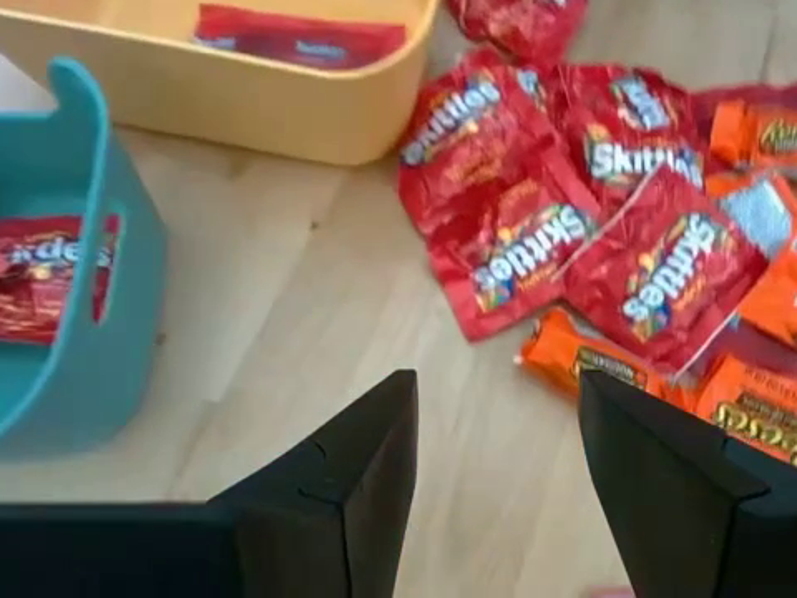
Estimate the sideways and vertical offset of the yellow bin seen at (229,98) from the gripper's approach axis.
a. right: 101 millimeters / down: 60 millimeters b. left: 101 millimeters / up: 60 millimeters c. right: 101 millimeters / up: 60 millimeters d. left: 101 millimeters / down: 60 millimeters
b.
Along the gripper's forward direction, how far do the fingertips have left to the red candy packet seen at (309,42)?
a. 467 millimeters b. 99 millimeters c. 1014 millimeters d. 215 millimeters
d.
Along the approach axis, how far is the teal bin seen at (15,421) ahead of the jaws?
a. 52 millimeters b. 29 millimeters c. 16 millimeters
b.
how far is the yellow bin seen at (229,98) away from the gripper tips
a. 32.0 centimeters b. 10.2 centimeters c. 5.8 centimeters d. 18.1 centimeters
d.
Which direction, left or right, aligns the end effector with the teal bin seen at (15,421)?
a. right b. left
b.
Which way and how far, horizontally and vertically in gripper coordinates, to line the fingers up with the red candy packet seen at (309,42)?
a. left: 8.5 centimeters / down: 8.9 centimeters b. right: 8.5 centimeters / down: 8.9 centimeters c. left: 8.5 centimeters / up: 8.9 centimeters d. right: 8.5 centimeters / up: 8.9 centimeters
c.
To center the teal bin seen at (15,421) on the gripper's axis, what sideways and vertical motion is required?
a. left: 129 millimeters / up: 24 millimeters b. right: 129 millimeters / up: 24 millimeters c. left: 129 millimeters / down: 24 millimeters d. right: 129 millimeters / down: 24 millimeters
c.
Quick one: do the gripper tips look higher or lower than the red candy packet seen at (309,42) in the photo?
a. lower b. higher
a.
